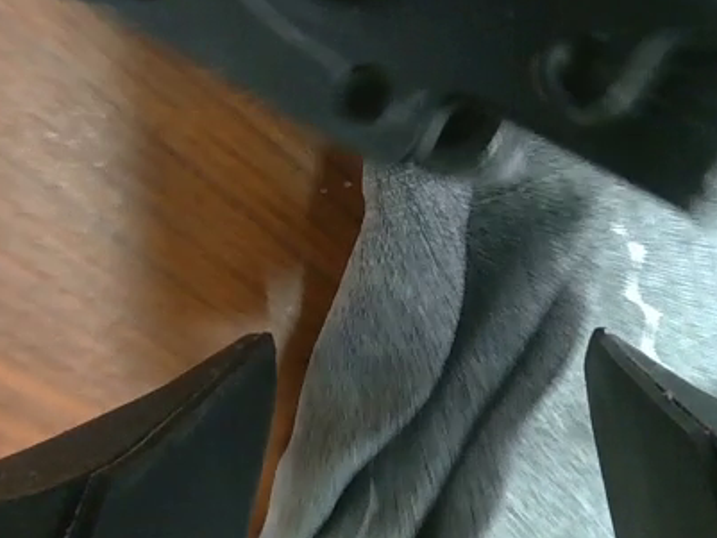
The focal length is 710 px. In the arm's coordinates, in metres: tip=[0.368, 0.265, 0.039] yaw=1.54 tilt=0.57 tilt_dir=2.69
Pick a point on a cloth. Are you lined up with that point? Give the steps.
Cloth: pixel (438, 510)
Going straight down, the gripper lands at: (412, 307)
Error right in the picture ≈ 0.007 m
Error up in the picture ≈ -0.063 m
Picture right, in the arm's axes = (cos(yaw), sin(yaw)) = (cos(1.54), sin(1.54)) = (0.031, 1.000)
Picture up, in the arm's axes = (-sin(yaw), cos(yaw)) = (-1.000, 0.031)
Move = error right × picture right + error up × picture up = 0.007 × (0.031, 1.000) + (-0.063) × (-1.000, 0.031) = (0.063, 0.005) m
Goal = tip + move = (0.368, 0.265) + (0.063, 0.005) = (0.431, 0.270) m
Length of the move = √(0.063² + 0.005²) = 0.063 m
Lined up (within 0.02 m)? 0.063 ≥ 0.02, so no
